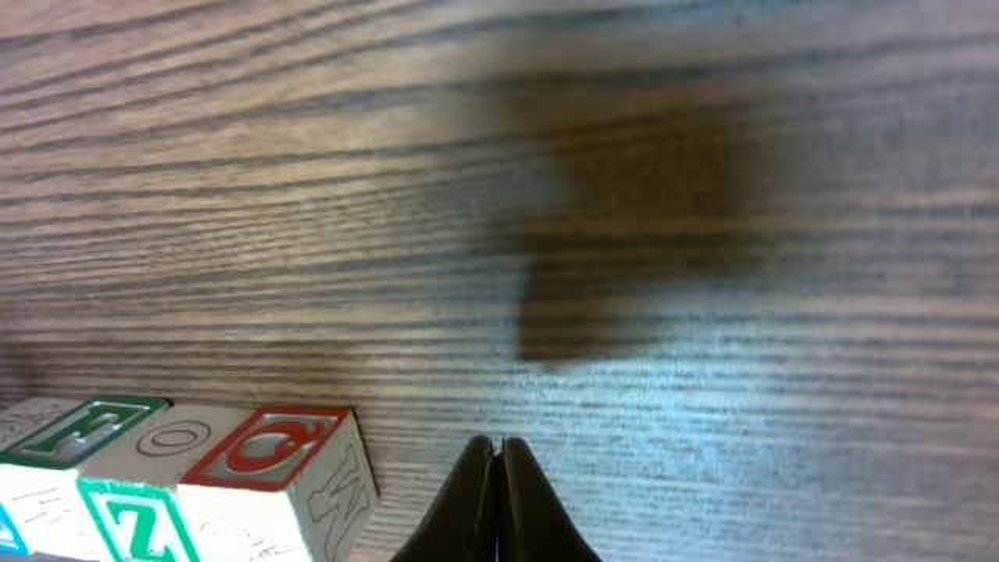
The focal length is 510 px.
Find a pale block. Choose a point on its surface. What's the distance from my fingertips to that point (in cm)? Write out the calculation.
Where the fingertips would meet: pixel (493, 465), depth: about 9.5 cm
Pale block: pixel (278, 494), depth: about 10.4 cm
Ahead = object depth - fingertip depth = 10.4 - 9.5 = 0.9 cm
Right of the fingertips: about -4.4 cm
Down from the fingertips: about 0.9 cm
Distance = sqrt(ahead^2 + right^2 + down^2) = sqrt(0.9^2 + (-4.4)^2 + 0.9^2) = 4.6 cm
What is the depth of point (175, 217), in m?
0.121
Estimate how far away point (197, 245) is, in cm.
12.2
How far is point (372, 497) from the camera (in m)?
0.134
